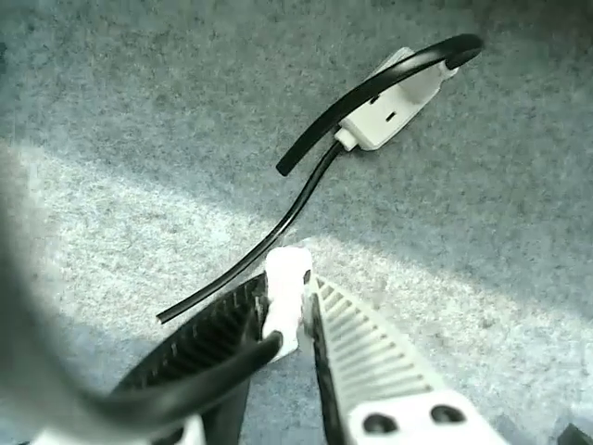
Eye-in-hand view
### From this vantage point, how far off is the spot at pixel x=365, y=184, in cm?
23.2

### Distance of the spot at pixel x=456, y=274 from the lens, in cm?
24.7

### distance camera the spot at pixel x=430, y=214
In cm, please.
24.0

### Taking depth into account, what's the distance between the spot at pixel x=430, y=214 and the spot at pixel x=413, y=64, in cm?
11.6

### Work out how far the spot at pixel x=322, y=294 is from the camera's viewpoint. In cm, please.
12.3

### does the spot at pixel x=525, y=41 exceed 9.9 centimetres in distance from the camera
yep

